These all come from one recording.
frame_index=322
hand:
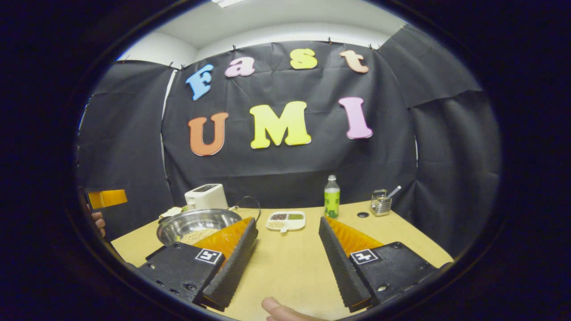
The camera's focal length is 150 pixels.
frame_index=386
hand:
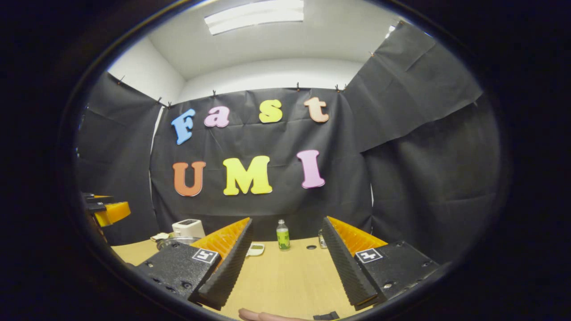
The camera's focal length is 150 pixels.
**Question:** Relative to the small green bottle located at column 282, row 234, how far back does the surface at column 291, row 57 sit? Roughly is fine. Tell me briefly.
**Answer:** Depth difference is 1499 mm.

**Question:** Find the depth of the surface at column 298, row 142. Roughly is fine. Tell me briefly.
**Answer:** Somewhere near 1084 mm.

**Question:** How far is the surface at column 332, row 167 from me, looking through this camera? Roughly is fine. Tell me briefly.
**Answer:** Roughly 1037 mm.

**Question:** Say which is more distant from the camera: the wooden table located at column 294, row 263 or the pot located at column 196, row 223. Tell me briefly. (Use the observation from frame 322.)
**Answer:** The pot, by depth.

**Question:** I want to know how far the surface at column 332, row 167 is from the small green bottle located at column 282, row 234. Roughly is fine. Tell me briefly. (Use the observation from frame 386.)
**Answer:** roughly 654 mm

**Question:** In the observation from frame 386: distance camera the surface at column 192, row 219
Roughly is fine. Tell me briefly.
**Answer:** It's about 853 mm away.

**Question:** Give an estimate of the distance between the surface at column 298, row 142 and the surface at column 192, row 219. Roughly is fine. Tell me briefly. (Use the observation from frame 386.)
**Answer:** I get 1071 mm.

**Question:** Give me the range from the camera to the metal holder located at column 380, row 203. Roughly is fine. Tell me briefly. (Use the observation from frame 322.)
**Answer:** The depth is 470 mm.

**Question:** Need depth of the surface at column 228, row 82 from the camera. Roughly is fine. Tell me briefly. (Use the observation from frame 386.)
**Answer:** Somewhere near 1899 mm.

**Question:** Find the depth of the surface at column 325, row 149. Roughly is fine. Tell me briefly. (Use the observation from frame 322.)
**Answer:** Approximately 797 mm.

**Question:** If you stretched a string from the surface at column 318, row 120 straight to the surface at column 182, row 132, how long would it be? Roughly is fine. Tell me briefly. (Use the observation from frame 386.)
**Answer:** Best guess: 1209 mm.

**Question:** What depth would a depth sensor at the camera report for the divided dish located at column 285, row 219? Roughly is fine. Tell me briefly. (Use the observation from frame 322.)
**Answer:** About 542 mm from the camera.

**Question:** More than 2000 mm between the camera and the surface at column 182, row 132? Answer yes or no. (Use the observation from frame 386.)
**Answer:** no

